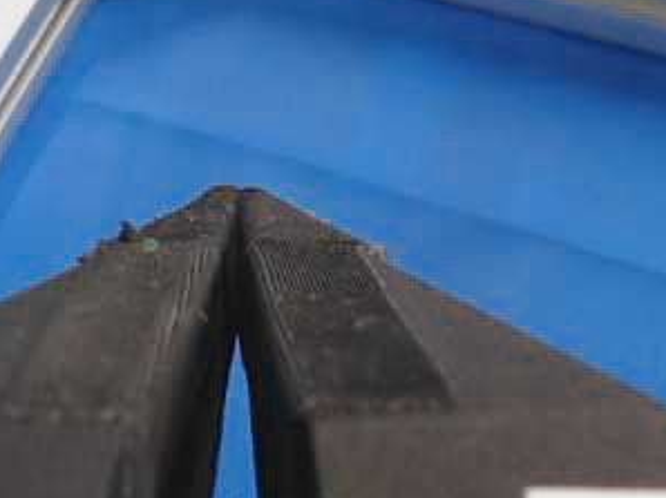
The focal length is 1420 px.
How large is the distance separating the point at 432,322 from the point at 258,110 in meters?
0.213

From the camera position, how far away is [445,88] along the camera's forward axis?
321 millimetres

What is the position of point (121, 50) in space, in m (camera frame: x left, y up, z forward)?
(0.047, 0.044, 0.314)

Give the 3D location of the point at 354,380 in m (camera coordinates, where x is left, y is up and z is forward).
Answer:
(-0.001, -0.008, 0.087)

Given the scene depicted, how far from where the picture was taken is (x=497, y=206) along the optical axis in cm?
30.1

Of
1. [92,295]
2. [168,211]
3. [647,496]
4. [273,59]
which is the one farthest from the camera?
[273,59]

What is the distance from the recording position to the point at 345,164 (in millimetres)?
303

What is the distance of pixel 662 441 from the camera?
0.250 ft

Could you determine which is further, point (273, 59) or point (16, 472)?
point (273, 59)

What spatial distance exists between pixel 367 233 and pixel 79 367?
20.7cm

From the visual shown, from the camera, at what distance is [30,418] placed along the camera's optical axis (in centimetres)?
7.7

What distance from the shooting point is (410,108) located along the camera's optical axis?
315 millimetres

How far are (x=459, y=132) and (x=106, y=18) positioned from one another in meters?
0.084

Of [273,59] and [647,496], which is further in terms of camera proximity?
[273,59]

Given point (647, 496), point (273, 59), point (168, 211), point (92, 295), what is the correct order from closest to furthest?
1. point (647, 496)
2. point (92, 295)
3. point (168, 211)
4. point (273, 59)

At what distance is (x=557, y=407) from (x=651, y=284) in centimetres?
22.0

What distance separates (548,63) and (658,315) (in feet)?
0.231

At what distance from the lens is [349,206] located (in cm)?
29.6

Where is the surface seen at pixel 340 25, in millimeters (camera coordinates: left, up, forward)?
(-2, 52, 328)

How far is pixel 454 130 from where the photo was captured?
1.027ft

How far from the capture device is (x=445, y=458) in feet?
0.243

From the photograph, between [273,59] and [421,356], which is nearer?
[421,356]
